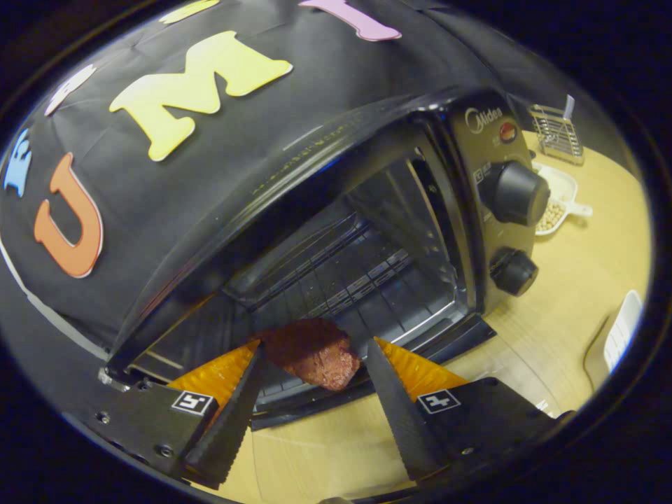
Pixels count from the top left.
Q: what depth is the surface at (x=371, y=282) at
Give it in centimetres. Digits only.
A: 23.3
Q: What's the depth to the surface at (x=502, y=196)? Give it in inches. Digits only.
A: 3.0
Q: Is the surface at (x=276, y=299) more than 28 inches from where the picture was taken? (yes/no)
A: no
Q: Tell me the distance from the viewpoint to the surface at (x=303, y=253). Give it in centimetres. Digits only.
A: 31.9
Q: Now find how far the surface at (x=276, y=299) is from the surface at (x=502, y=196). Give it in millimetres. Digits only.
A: 282
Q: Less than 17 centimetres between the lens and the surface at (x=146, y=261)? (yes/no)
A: no
